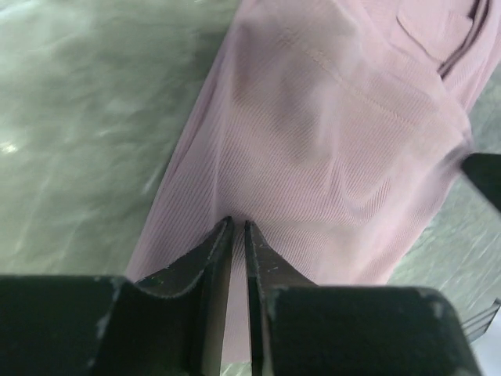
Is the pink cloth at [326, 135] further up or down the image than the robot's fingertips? up
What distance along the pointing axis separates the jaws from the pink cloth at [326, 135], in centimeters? 4.0 centimeters
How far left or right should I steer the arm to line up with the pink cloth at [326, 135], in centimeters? right: 4.4 centimeters
